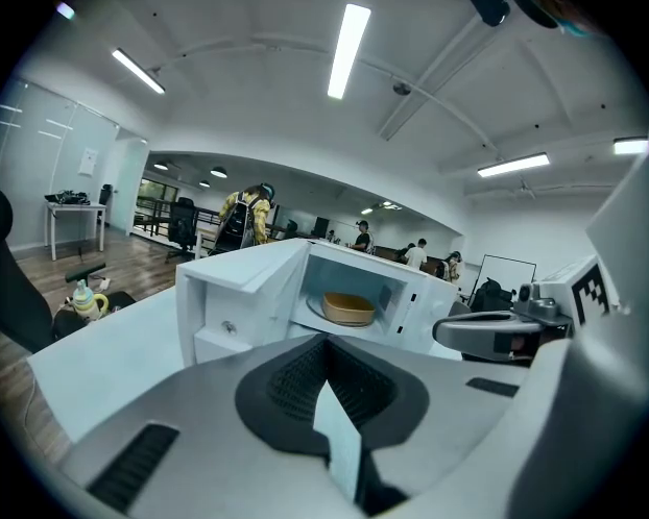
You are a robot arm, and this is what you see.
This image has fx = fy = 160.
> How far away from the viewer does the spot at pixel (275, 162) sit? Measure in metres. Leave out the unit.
2.70
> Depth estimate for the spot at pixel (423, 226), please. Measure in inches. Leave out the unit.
168
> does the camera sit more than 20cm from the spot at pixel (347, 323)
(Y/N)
Y
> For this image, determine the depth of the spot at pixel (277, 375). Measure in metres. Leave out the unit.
0.06
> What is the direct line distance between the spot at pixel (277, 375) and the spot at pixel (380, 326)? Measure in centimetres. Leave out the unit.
48
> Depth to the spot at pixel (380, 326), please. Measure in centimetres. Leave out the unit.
47
